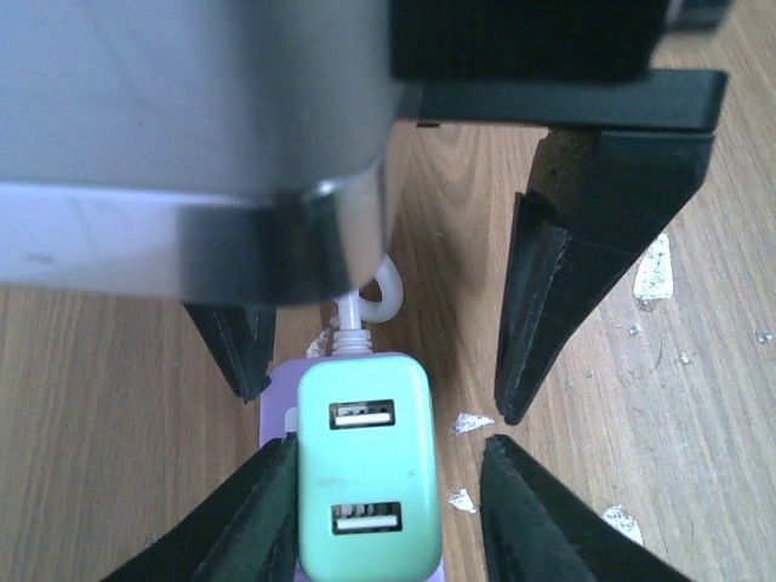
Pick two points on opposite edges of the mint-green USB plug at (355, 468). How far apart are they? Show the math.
True size ≈ 2.4 cm
Endpoints: (300, 469), (435, 467)
Size in pixels = √((435 - 300)² + (469 - 467)²) = 135 px
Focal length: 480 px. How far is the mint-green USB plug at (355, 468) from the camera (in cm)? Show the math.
Distance = focal length × true size / size in pixels = 480 × 2.4 / 135 = 8.5 cm
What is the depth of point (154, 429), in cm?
16.7
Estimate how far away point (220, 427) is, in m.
0.166
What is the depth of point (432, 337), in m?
0.170
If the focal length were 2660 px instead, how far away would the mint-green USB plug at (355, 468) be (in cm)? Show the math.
Distance = focal length × true size / size in pixels = 2660 × 2.4 / 135 = 47.3 cm
